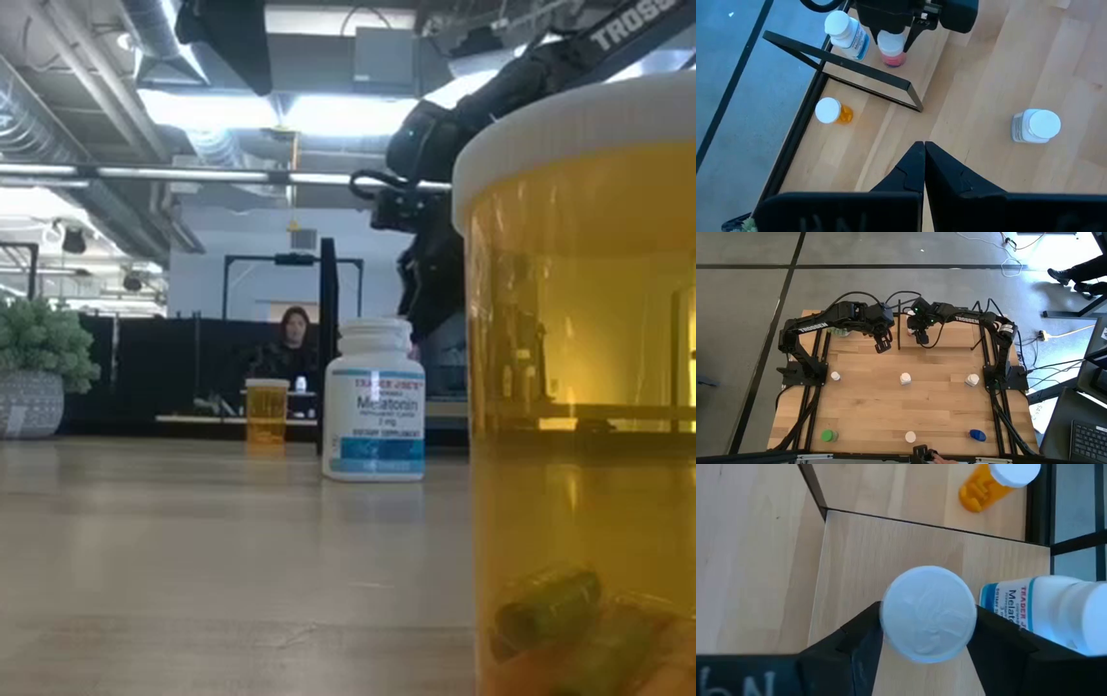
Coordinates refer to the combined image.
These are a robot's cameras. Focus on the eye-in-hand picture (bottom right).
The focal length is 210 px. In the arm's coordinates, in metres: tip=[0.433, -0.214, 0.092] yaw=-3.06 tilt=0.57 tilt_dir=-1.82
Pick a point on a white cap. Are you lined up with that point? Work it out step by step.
White cap: pixel (928, 622)
Where the gripper would land: (920, 615)
Offset right in the picture ≈ -0.004 m
Offset up in the picture ≈ -0.003 m
Picture right, in the arm's axes = (cos(yaw), sin(yaw)) = (cos(-3.06), sin(-3.06)) = (-0.997, -0.082)
Picture up, in the arm's axes = (-sin(yaw), cos(yaw)) = (0.082, -0.997)
Move = offset right × picture right + offset up × picture up = -0.004 × (-0.997, -0.082) + (-0.003) × (0.082, -0.997) = (0.004, 0.003) m
New position = tip + move = (0.433, -0.214) + (0.004, 0.003) = (0.437, -0.211) m
Distance to move = √(0.004² + 0.003²) = 0.005 m
Lined up (within 0.02 m)? 0.005 < 0.02, so yes
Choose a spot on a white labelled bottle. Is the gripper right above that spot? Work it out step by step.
White labelled bottle: pixel (1043, 609)
Where the gripper would land: (920, 615)
Offset right in the picture ≈ 0.061 m
Offset up in the picture ≈ 0.003 m
Picture right, in the arm's axes = (cos(yaw), sin(yaw)) = (cos(-3.06), sin(-3.06)) = (-0.997, -0.082)
Picture up, in the arm's axes = (-sin(yaw), cos(yaw)) = (0.082, -0.997)
Move = offset right × picture right + offset up × picture up = 0.061 × (-0.997, -0.082) + 0.003 × (0.082, -0.997) = (-0.061, -0.008) m
New position = tip + move = (0.433, -0.214) + (-0.061, -0.008) = (0.372, -0.222) m
Distance to move = √((-0.061)² + (-0.008)²) = 0.062 m
Lined up (within 0.02 m)? 0.062 ≥ 0.02, so no
